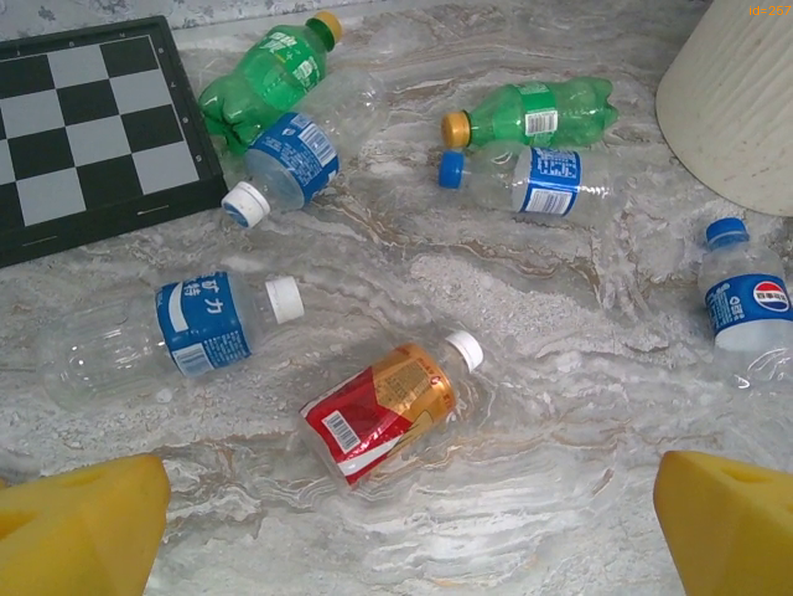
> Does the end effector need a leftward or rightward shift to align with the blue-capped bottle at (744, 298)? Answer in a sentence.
Relative to the gripper, the blue-capped bottle at (744, 298) is on the right.
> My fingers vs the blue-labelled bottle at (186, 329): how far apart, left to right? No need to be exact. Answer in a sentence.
Measured sideways from the fingers, the position of the blue-labelled bottle at (186, 329) is 14 cm to the left.
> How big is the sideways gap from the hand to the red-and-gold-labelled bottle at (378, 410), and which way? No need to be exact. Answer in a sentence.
For the fingers to line up with the red-and-gold-labelled bottle at (378, 410), the hand should shift 2 cm to the left.
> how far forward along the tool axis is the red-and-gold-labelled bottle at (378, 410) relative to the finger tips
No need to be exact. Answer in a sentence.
Counting only the direction the gripper points, the red-and-gold-labelled bottle at (378, 410) is ahead of the jaw tips by 17 cm.
